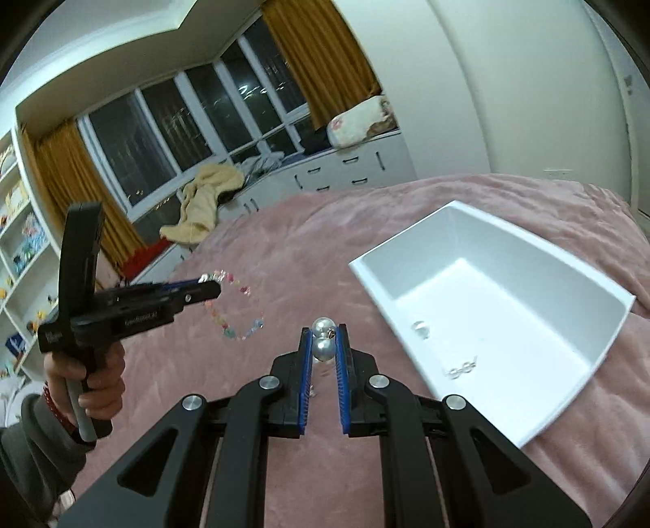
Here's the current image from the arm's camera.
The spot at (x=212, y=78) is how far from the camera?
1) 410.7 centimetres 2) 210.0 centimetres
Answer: 2)
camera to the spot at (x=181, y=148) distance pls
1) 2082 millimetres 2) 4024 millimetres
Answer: 1)
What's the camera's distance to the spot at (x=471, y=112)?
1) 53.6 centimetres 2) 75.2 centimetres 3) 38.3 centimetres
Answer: 2)
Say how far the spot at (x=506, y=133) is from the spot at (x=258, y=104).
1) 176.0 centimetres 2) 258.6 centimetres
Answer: 2)
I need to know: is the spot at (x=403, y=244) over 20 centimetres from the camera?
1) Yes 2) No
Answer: 1)
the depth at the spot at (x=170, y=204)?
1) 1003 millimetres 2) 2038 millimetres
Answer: 2)
